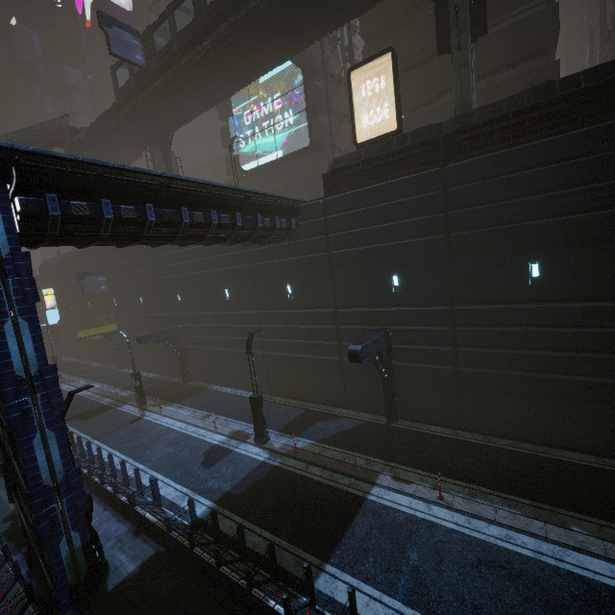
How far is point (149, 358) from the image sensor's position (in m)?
30.5

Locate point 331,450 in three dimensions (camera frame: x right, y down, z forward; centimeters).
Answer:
(109, 659, 1420)

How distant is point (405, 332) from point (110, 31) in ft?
91.2

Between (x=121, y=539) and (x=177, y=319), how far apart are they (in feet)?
57.9

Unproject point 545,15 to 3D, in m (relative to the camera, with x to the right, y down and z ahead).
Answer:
(13.93, -17.09, 18.02)

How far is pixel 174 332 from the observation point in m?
25.2

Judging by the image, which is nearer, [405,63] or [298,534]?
[298,534]

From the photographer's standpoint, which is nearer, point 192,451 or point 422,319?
point 422,319

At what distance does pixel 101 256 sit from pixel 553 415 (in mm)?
39793

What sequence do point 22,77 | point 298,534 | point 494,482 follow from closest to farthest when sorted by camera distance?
point 298,534
point 494,482
point 22,77

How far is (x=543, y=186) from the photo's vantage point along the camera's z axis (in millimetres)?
11195

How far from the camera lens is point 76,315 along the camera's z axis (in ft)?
129

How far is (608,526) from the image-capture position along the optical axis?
8914 mm

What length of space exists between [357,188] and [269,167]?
2038 centimetres

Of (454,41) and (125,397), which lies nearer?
(454,41)

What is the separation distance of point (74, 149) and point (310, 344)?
33.4 metres

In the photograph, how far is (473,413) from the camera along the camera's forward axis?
46.4ft

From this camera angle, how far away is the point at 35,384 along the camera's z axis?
7.90 m

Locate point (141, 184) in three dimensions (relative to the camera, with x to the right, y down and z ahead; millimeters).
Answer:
(-5963, -4442, 11062)

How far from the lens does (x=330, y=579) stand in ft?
27.5

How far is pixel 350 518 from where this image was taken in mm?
10289

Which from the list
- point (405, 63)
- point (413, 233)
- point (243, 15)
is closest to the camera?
point (413, 233)

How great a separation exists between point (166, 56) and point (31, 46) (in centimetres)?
6501
